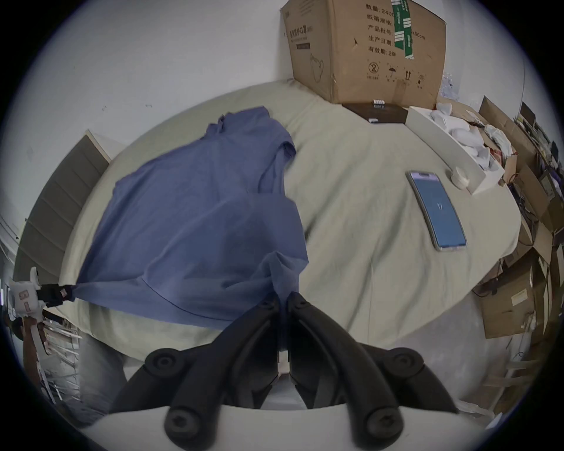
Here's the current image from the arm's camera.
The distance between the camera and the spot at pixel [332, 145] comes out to 0.311m.
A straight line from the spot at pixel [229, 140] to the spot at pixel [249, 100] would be 0.391m long.
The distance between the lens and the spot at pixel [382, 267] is 0.175m.
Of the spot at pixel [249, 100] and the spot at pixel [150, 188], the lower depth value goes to the spot at pixel [150, 188].
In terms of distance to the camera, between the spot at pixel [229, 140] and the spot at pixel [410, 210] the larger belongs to the spot at pixel [229, 140].
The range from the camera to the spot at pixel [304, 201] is 0.245m.
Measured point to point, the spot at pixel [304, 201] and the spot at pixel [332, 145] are 0.163m apart.
